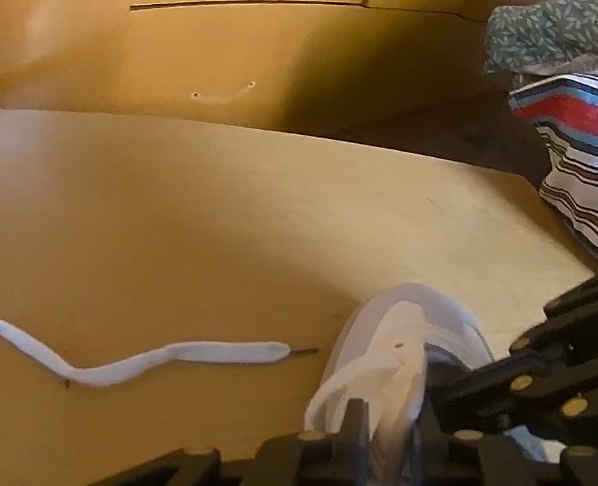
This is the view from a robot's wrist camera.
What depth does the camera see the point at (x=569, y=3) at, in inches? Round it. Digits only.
32
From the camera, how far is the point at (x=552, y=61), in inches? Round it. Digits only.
34
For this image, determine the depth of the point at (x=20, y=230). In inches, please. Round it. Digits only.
12
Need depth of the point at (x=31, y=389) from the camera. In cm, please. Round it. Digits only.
22
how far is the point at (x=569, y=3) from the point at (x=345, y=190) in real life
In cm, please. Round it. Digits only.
71
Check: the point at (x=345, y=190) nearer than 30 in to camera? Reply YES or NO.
YES
